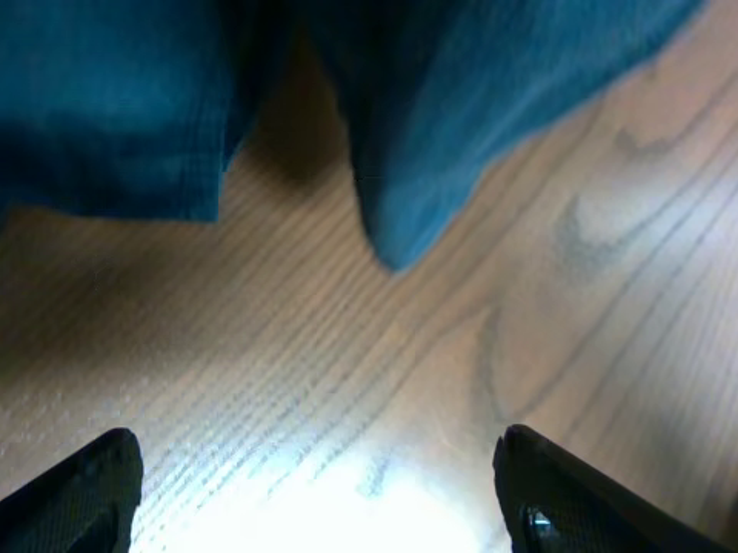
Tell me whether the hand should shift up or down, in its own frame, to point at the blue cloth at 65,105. Move up.
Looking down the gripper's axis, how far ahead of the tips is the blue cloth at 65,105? Approx. 9.9 centimetres.
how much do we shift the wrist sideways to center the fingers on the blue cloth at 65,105 About 8.3 centimetres to the left, I think.
